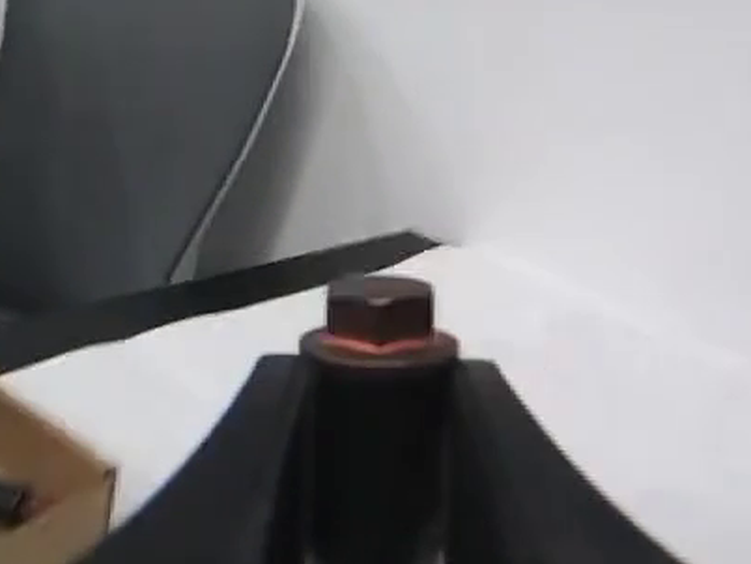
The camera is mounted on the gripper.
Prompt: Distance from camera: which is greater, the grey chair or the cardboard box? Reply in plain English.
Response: Depth comparison of the grey chair and the cardboard box: the farther is the grey chair.

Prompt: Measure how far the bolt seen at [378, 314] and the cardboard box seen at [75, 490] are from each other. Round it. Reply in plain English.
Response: The cardboard box lies at a distance from the bolt of about 14 inches.

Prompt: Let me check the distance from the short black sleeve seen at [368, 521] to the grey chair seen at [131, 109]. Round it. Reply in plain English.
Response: Taking depth into account, the short black sleeve and the grey chair are 37 inches apart.

